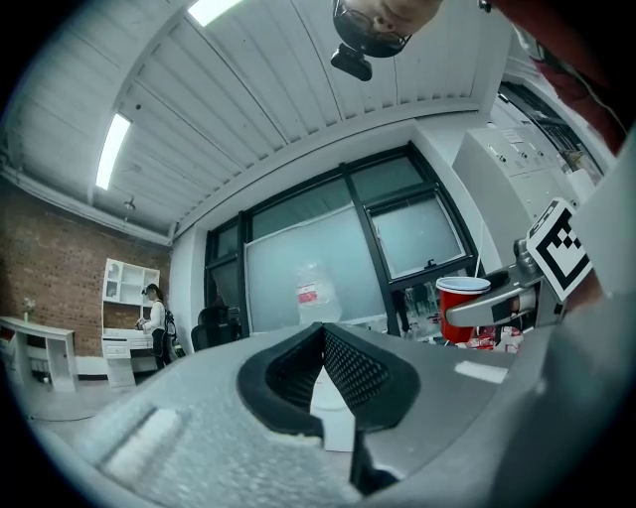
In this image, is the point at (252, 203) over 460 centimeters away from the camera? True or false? False.
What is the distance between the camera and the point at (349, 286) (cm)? Roughly 141.7 centimeters.
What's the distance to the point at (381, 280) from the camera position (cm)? Roughly 124.1 centimeters.
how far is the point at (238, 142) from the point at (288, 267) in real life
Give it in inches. Roughly 62.4 inches.
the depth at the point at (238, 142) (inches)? Roughly 54.4 inches.
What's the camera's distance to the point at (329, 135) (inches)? Roughly 57.7 inches.
